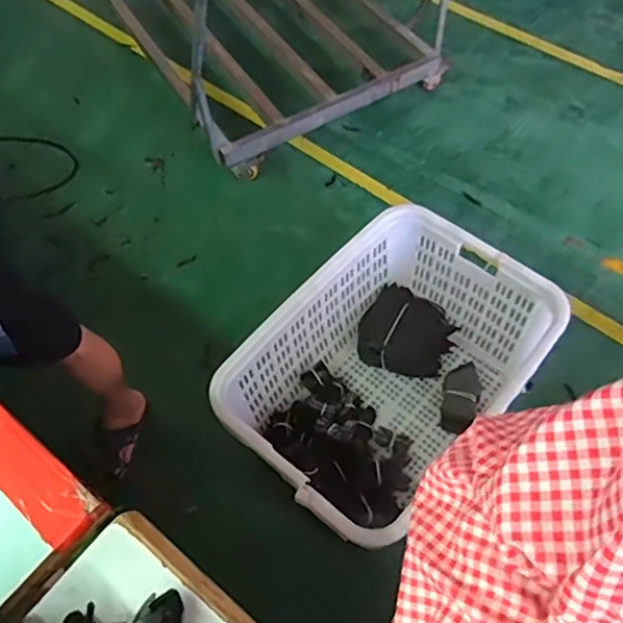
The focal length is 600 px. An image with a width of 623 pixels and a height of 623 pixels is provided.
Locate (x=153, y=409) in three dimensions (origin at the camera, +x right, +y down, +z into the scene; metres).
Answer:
(-0.393, 0.245, 1.503)

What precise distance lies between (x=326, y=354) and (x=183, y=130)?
3.251ft

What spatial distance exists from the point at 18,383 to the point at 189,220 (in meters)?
0.660

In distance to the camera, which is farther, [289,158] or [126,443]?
[289,158]

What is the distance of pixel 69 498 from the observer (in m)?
0.633

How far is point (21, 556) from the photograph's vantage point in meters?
0.611

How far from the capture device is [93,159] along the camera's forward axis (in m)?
1.938

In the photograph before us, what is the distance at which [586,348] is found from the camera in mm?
1478

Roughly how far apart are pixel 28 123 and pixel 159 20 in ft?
2.113

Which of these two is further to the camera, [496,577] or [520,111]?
[520,111]

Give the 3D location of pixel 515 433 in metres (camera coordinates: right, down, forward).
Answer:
(0.125, 0.075, 0.370)

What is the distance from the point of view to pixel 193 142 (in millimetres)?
1965

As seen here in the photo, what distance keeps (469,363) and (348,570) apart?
0.551 meters

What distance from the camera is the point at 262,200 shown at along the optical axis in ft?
5.976

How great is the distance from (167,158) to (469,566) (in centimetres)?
181.7

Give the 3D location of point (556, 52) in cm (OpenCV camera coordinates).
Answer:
(85.3, -90.0, 209.7)

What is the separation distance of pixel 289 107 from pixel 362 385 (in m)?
1.138

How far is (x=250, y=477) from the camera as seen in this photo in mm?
1375

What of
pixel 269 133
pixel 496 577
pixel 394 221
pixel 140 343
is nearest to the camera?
pixel 496 577

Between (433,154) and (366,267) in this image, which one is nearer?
(366,267)

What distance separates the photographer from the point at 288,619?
1.304 m

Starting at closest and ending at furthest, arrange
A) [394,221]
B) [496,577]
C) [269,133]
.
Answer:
[496,577] < [394,221] < [269,133]

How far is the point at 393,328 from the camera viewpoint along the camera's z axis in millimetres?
1453
